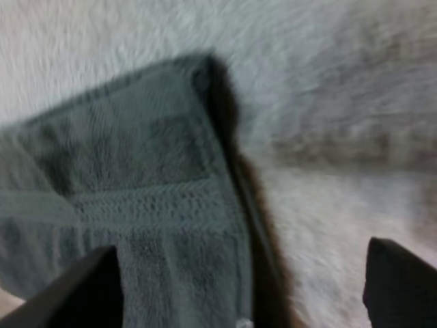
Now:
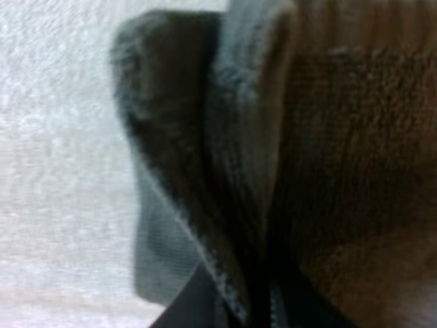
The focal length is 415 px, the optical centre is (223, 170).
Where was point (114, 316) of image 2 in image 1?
out of view
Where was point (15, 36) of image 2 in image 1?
out of view
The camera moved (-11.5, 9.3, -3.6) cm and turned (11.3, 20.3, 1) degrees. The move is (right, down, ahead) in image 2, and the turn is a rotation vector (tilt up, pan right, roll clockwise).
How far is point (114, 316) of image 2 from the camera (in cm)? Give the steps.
Same point in image 1: out of view, so can't triangulate
Estimated depth: about 24.6 cm
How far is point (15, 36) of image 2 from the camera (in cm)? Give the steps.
Same point in image 1: out of view, so can't triangulate
Estimated depth: about 24.7 cm
